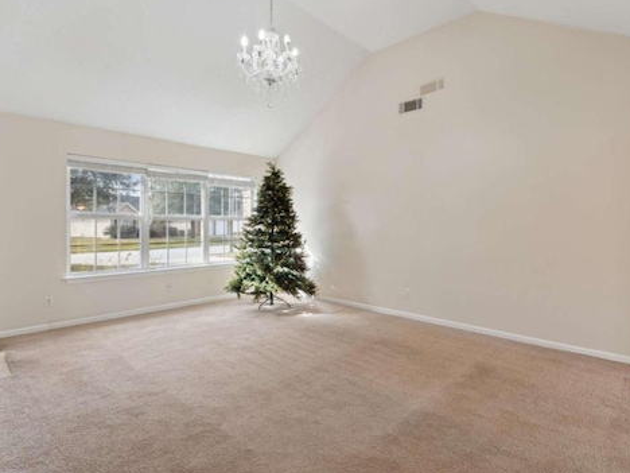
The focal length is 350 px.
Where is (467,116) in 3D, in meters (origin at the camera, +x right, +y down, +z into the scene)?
(1.94, -1.51, 4.20)

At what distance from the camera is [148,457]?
2127mm

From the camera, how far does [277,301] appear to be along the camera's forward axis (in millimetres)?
5946

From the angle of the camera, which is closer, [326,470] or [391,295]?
[326,470]

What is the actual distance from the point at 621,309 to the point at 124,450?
4.26 meters

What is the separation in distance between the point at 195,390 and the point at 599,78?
4.73 meters

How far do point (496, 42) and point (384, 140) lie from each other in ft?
6.04

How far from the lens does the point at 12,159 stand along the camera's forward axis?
4.32 metres

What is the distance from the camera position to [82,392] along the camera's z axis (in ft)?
9.64

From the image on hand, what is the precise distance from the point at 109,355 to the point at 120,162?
2673 mm

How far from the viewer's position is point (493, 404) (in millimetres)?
2535

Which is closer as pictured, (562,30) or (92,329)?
(562,30)

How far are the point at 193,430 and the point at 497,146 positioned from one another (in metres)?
4.08

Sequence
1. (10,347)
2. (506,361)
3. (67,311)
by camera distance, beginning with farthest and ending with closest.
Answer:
(67,311) → (10,347) → (506,361)

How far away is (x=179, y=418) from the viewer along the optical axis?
8.29ft

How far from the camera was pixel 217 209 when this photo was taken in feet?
20.6

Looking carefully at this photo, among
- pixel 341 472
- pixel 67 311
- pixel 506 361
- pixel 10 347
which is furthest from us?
pixel 67 311

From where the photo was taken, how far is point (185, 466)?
2031 millimetres

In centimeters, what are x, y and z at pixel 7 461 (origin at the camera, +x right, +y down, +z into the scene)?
(-169, 124, 215)

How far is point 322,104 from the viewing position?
5.90 metres

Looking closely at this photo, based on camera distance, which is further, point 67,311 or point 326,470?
point 67,311

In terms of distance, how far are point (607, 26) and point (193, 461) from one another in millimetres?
4814

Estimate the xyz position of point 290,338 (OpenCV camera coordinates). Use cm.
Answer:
(-26, 117, 411)
